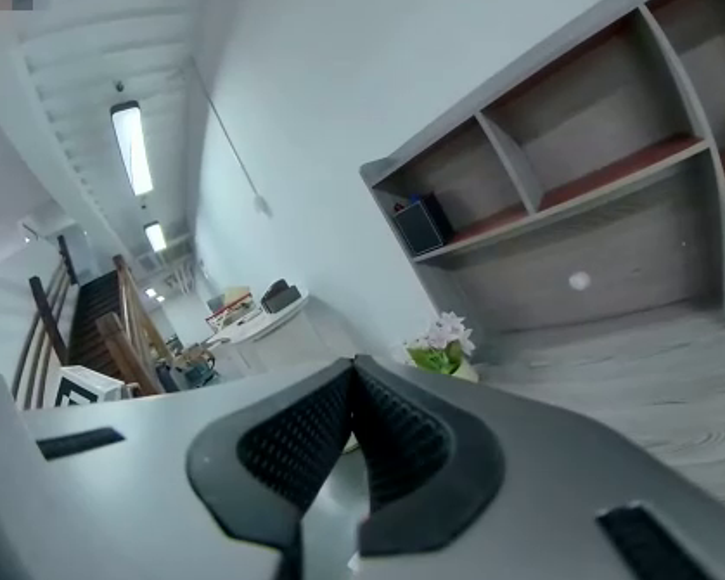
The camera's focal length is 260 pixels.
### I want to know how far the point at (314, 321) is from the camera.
71.8 inches

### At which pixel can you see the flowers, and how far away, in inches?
(443, 347), 23.8 inches

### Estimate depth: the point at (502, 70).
14.5 inches

